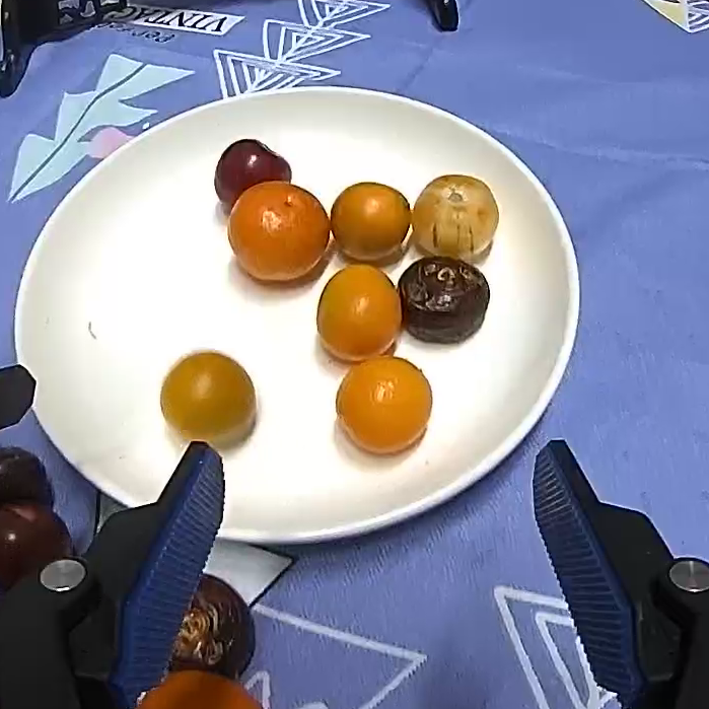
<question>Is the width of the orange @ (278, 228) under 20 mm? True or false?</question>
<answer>False.</answer>
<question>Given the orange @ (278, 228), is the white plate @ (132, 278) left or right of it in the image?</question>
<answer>left</answer>
